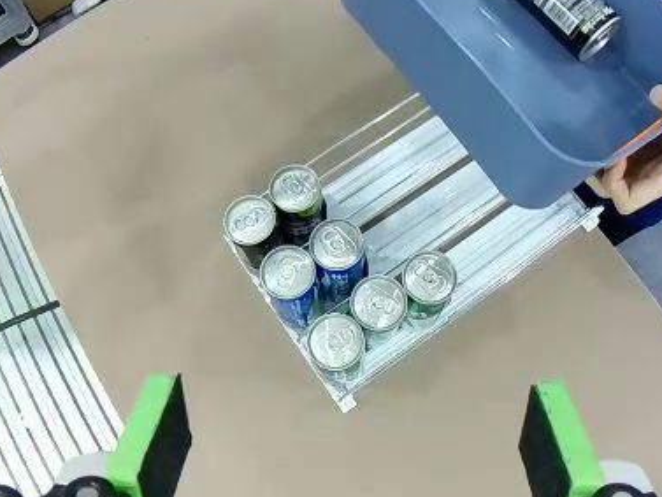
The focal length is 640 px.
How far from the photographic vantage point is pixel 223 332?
712 mm

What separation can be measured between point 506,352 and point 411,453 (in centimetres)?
15.5

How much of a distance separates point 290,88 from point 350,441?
1.470 feet

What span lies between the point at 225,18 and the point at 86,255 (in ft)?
1.26

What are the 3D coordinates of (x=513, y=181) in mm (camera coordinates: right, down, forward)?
(132, -48, 444)

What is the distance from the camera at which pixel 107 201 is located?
77.1 cm

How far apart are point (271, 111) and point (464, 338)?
0.37 meters

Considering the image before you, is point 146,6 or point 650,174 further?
point 146,6

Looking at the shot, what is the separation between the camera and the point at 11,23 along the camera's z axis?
1.78m

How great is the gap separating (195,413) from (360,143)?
380 millimetres

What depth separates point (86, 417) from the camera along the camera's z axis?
2.664 feet

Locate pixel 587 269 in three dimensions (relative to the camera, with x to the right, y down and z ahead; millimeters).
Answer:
(305, 27, 714)

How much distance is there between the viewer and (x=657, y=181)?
43.4 cm

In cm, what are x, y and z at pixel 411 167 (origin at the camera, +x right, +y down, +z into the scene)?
(9.8, -9.8, 76.0)

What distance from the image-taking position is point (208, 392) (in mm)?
691

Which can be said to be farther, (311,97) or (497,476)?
(311,97)

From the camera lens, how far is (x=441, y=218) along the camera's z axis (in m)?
0.74

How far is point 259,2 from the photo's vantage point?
0.86 m

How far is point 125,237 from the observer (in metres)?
0.76

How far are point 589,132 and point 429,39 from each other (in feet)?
0.53

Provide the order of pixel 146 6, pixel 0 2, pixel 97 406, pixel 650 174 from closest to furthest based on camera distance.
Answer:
pixel 650 174, pixel 97 406, pixel 146 6, pixel 0 2

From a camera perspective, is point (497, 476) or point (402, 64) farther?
point (497, 476)

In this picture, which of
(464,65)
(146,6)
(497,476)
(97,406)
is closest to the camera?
(464,65)
